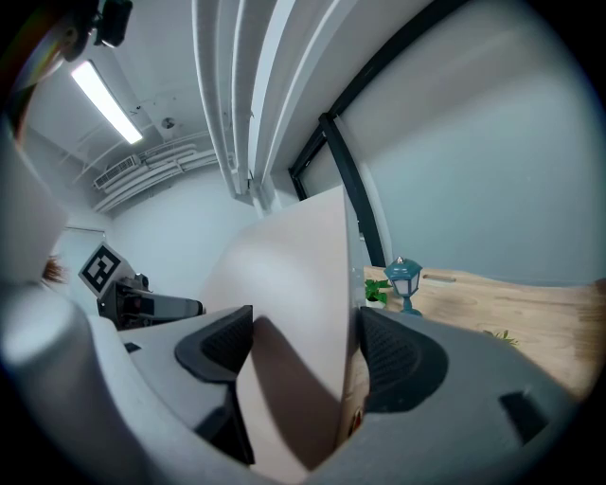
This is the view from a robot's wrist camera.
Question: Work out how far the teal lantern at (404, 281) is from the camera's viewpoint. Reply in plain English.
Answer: The distance between the camera and the teal lantern at (404, 281) comes out to 0.24 m.

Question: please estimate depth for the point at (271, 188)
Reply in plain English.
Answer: Relative to the camera, the point at (271, 188) sits at a depth of 1.83 m.

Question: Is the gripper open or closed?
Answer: The gripper is partly open, with a pale panel between its fingers.

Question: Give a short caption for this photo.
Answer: Gripper at a pale panel near a teal lantern

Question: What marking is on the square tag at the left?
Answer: A black and white fiducial pattern

